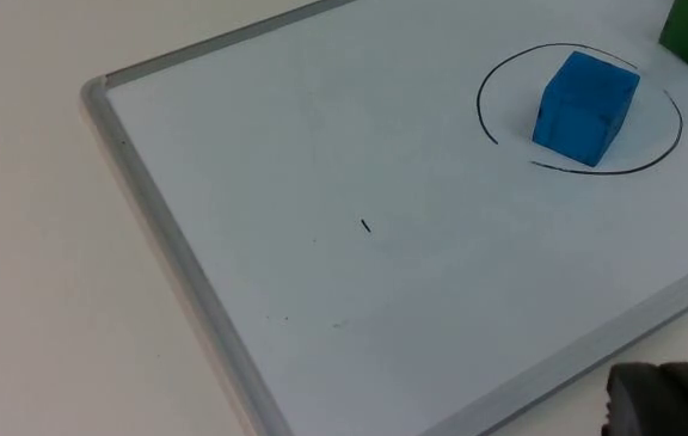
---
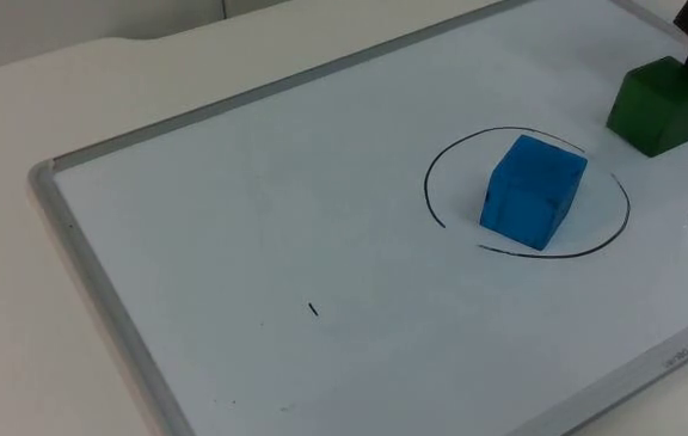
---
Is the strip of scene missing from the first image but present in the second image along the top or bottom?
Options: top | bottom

top

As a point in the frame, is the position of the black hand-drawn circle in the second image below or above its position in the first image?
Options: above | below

below

